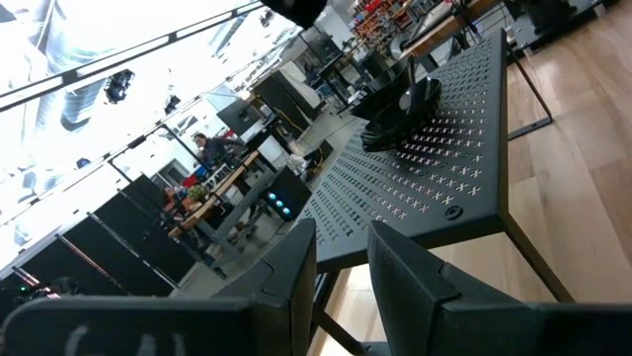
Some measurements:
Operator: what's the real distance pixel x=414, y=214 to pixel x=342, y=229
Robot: 7.7 centimeters
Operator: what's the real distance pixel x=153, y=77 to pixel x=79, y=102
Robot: 80.6 centimeters
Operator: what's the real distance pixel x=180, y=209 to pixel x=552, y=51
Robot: 366.3 centimeters
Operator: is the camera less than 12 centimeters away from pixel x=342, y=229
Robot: No
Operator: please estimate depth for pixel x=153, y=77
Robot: 363.0 centimeters
